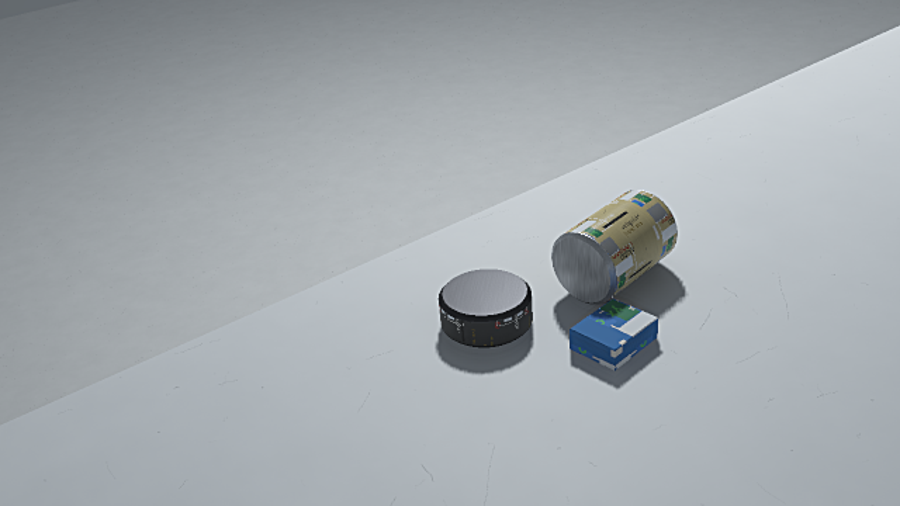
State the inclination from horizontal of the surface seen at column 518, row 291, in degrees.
1
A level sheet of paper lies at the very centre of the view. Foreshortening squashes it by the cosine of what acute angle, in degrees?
59
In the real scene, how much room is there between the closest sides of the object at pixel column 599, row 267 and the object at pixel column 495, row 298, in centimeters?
3.6
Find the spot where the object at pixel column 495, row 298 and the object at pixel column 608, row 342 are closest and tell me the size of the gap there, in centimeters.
4.4
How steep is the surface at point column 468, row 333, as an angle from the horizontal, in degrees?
90
